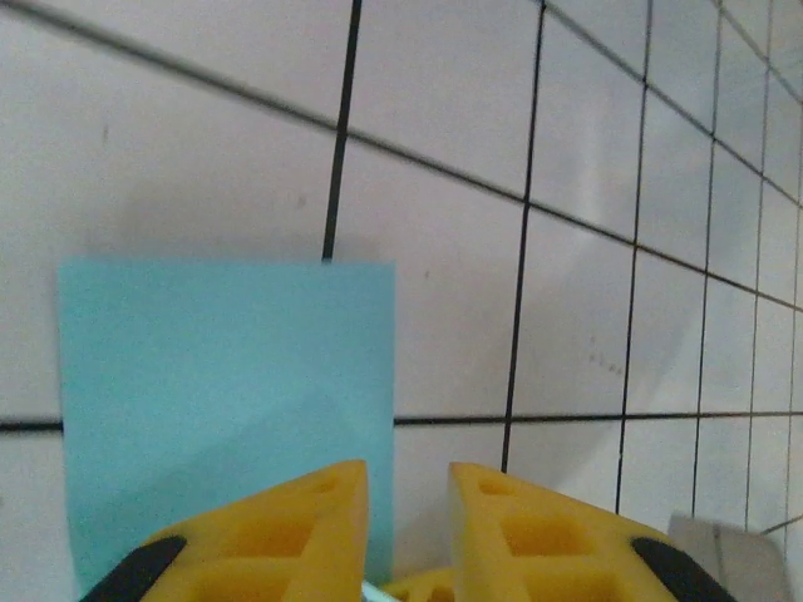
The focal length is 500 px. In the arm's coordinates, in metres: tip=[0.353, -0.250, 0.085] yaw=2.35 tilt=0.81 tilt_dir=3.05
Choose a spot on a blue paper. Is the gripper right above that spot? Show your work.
Blue paper: pixel (218, 381)
Where the gripper would land: (251, 420)
Offset right in the image ≈ -0.010 m
Offset up in the image ≈ 0.013 m
Image right, in the arm's axes = (cos(yaw), sin(yaw)) = (cos(2.35), sin(2.35)) = (-0.703, 0.711)
Image up, in the arm's axes = (-sin(yaw), cos(yaw)) = (-0.711, -0.703)
Move = offset right · image right + offset up · image up = -0.010 · (-0.703, 0.711) + 0.013 · (-0.711, -0.703) = (-0.002, -0.016) m
Target = tip + move = (0.353, -0.250) + (-0.002, -0.016) = (0.351, -0.266) m
Length of the move = √((-0.002)² + (-0.016)²) = 0.016 m
Lined up (within 0.02 m)? 0.016 < 0.02, so yes
